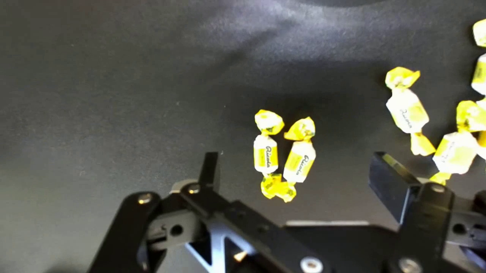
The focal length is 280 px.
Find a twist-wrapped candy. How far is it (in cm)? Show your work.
Location: (404, 104)
Endpoints: (398, 67), (416, 154)
Size in the image = √((416 - 398)² + (154 - 67)²) = 89 px
True size ≈ 5.4 cm
Depth = focal length · true size / size in the image = 280 · 5.4 / 89 = 17.0 cm
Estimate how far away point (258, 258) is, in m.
0.078
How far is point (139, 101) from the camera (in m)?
0.191
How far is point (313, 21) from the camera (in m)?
0.165
